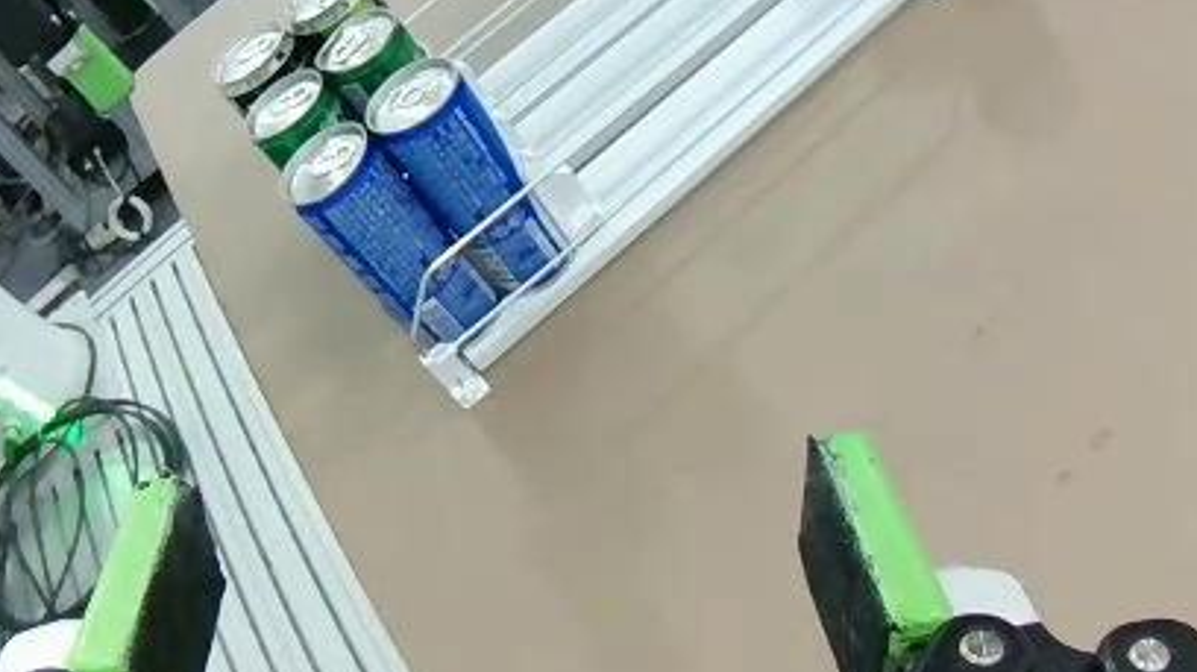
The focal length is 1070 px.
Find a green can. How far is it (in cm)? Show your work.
Location: (297, 110)
Endpoints: (255, 144), (327, 87)
Apparent span = sqrt((327 - 255)^2 + (144 - 87)^2) = 92 px
Physical span: about 4.8 cm
Depth = focal length * physical span / apparent span = 1070 * 4.8 / 92 = 55.8 cm
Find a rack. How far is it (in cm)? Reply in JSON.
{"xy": [635, 57], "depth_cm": 68.0}
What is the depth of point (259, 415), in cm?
84.9
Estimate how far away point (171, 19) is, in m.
2.71
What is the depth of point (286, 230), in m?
0.75
